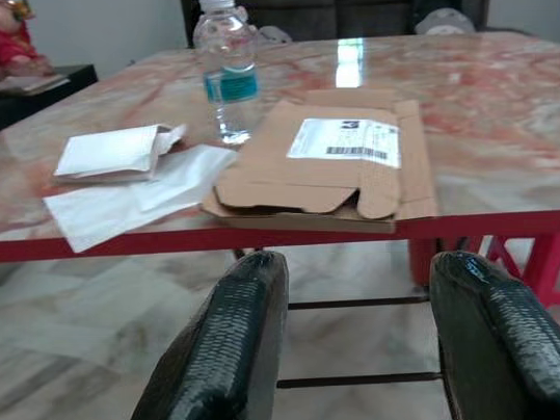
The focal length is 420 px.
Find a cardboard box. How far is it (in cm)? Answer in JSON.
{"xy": [272, 189], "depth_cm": 30.7}
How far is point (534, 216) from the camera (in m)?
0.302
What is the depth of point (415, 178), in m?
0.328
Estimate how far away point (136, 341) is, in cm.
119.1
